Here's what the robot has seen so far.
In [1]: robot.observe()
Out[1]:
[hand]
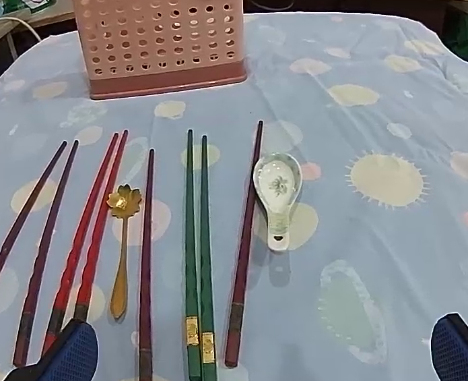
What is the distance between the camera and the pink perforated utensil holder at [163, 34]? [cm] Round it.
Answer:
approx. 42 centimetres
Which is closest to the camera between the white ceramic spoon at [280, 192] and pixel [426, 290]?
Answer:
pixel [426, 290]
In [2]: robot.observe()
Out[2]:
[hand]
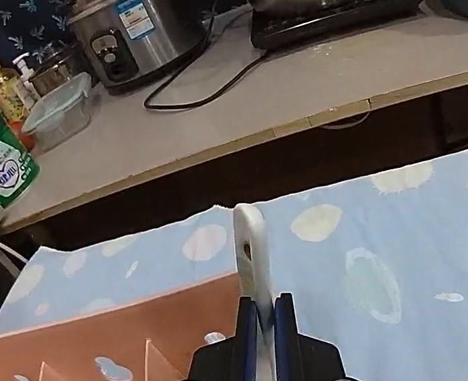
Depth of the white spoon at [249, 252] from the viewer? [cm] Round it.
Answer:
approx. 11 centimetres
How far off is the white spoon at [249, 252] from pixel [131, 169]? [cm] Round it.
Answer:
approx. 45 centimetres
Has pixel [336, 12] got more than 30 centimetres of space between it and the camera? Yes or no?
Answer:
yes
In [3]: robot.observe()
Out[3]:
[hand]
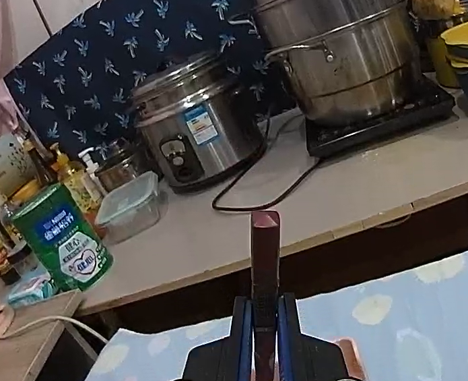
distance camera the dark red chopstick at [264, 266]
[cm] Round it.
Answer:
approx. 11 centimetres
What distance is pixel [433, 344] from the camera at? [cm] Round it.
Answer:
approx. 33 centimetres
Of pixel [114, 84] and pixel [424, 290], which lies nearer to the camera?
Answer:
pixel [424, 290]
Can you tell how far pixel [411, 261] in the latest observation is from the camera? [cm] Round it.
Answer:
approx. 67 centimetres
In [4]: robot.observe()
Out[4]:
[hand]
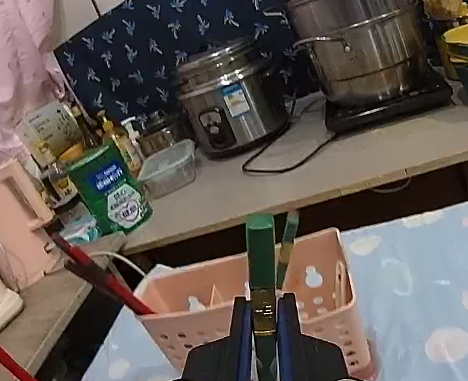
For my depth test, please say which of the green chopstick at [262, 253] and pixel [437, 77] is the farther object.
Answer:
pixel [437, 77]
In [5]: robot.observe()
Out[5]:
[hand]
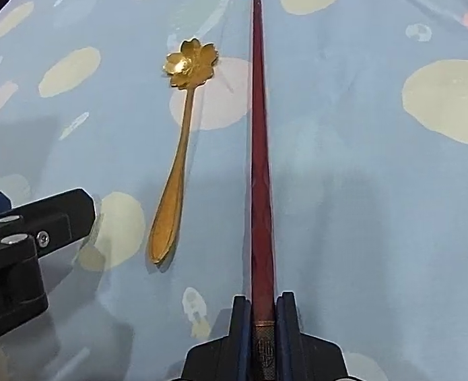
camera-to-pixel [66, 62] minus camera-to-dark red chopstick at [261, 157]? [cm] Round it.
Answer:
approx. 10 centimetres
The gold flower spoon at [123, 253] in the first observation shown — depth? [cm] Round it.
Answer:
approx. 29 centimetres
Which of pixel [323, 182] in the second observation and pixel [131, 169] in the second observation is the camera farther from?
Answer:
pixel [323, 182] in the second observation
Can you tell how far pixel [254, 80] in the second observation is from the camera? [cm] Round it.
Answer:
approx. 59 centimetres
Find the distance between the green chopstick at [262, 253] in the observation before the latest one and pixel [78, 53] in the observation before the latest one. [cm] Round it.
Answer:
approx. 140 centimetres
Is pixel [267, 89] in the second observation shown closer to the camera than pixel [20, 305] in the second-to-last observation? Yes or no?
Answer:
yes
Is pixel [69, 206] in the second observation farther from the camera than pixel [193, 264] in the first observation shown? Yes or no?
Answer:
yes
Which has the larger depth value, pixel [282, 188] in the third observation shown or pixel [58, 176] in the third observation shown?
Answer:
pixel [58, 176] in the third observation shown
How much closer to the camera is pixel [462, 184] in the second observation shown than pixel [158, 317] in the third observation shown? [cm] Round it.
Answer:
38 centimetres
